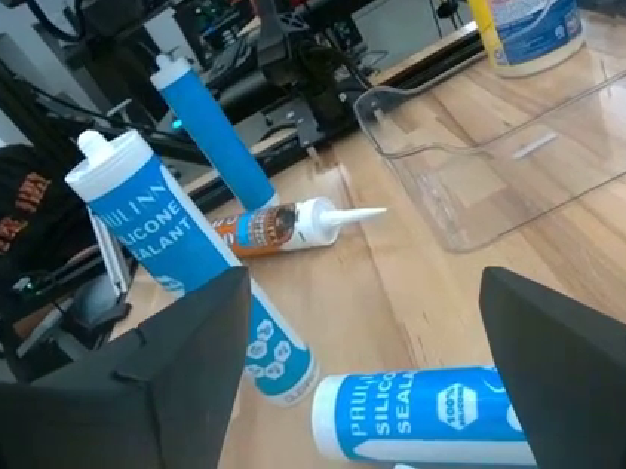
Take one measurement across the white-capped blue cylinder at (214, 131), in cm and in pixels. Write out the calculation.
Physical span ≈ 4.9 cm
Endpoints: (196, 145), (228, 122)
Span in pixels = √((228 − 196)² + (145 − 122)²) = 39 px
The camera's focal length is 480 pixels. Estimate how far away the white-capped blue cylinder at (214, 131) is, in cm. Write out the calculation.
Distance from the camera = focal length × physical span ÷ span in pixels = 480 × 4.9 ÷ 39 = 60.3 cm
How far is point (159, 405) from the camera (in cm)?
6.0
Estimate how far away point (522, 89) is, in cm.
55.1
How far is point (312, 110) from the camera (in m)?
0.711
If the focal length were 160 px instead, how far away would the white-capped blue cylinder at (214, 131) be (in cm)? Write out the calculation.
Distance from the camera = focal length × physical span ÷ span in pixels = 160 × 4.9 ÷ 39 = 20.1 cm
